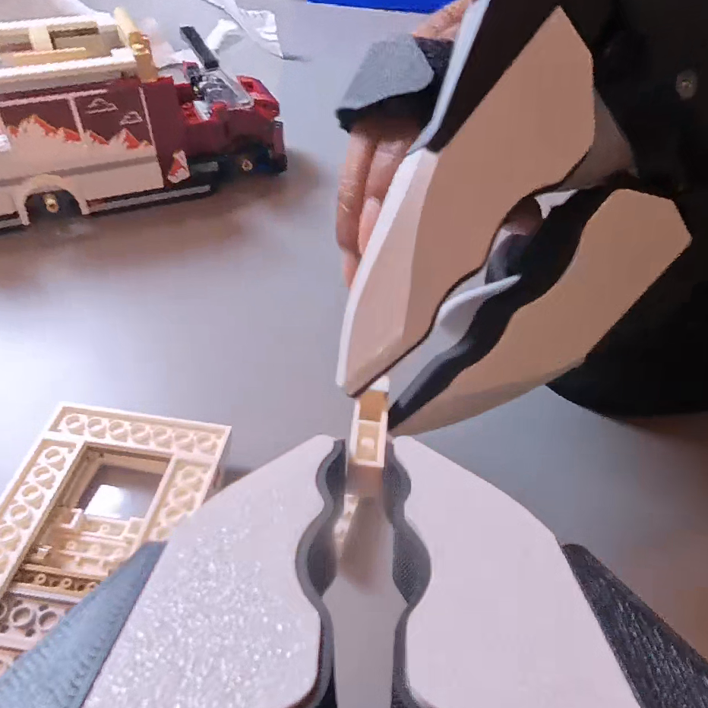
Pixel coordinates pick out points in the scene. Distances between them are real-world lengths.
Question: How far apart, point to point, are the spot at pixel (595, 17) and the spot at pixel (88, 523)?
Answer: 0.20 metres.

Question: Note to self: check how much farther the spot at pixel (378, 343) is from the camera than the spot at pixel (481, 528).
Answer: 0.05 metres.

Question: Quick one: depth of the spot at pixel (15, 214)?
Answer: 0.33 metres.

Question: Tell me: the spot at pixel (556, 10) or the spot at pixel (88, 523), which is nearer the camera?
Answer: The spot at pixel (556, 10).

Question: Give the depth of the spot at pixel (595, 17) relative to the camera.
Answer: 0.15 metres.

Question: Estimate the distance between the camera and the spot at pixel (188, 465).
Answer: 0.21 metres.

